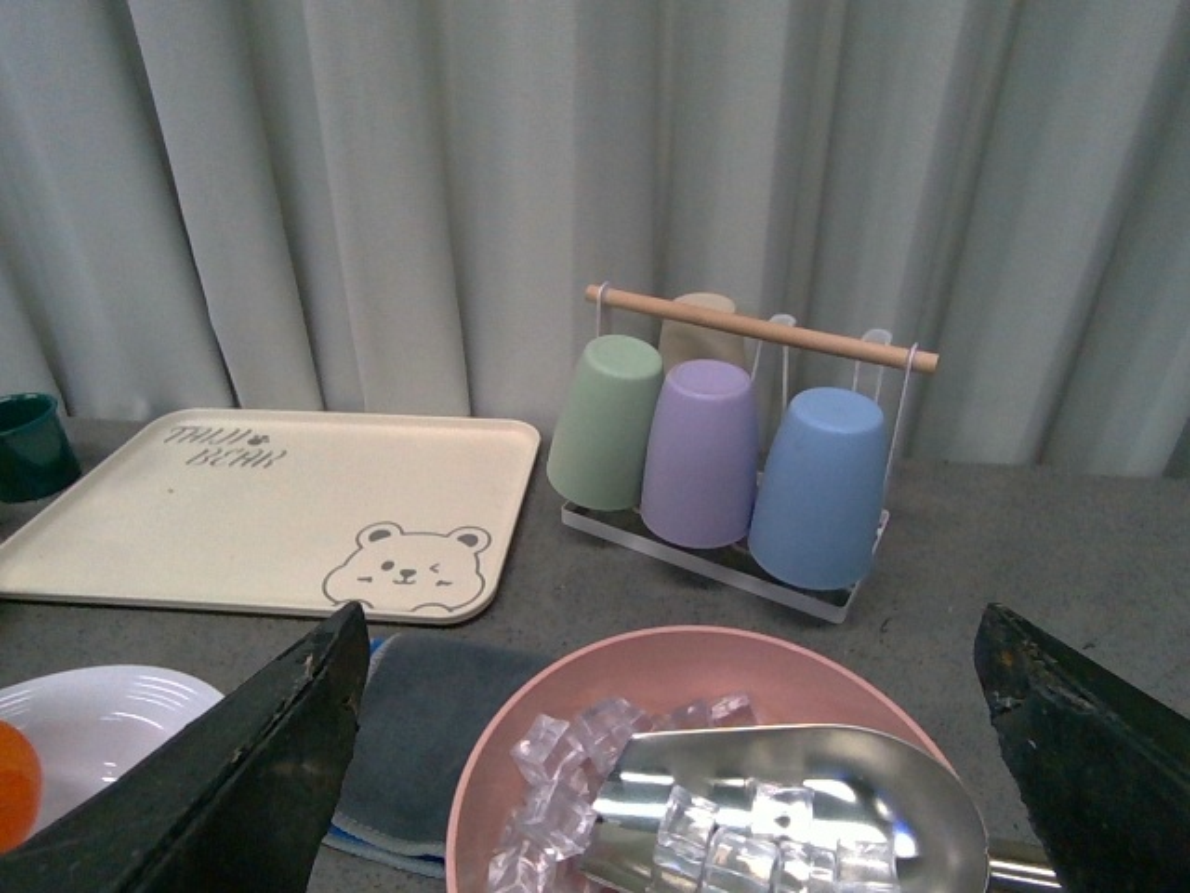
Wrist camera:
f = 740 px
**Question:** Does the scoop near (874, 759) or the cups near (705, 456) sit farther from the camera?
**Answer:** The cups.

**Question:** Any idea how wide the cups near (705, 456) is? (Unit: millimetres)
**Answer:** 68mm.

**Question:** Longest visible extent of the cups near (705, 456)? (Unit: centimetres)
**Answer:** 12.2cm.

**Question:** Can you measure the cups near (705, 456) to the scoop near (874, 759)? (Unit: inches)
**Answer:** 8.3in.

